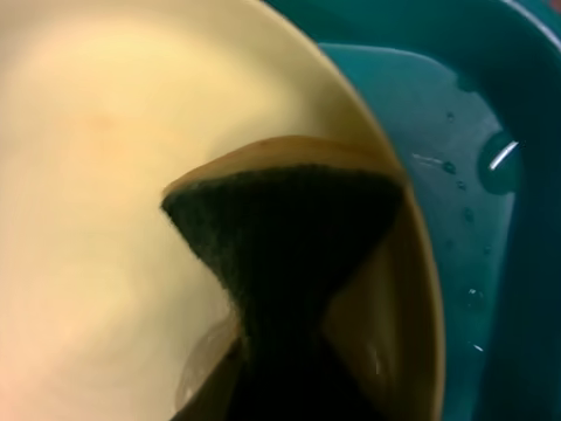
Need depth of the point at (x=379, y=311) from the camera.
Approx. 9.9 cm
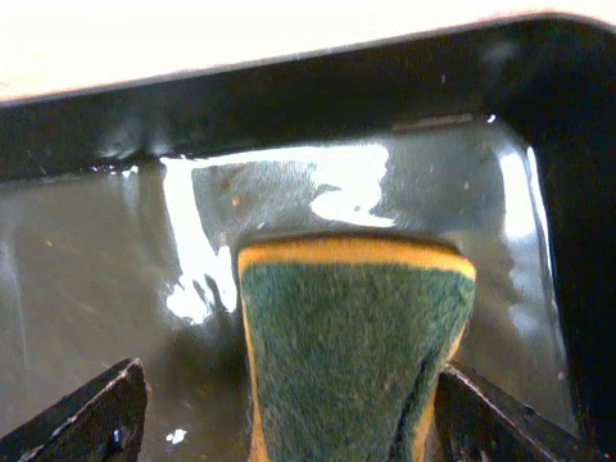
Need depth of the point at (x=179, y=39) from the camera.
Approx. 12.3 cm
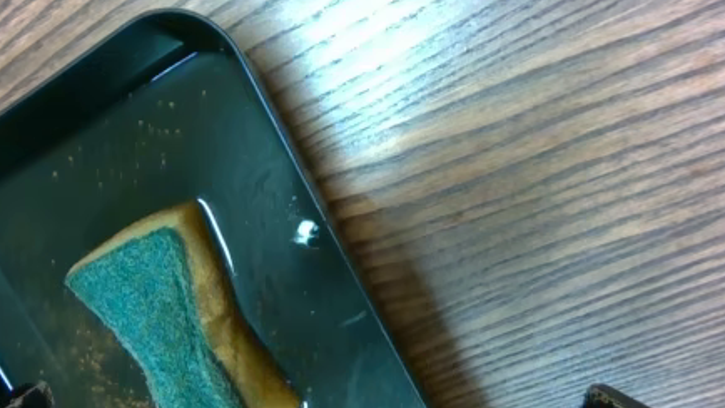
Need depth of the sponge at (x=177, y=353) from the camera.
Approx. 18.9 cm
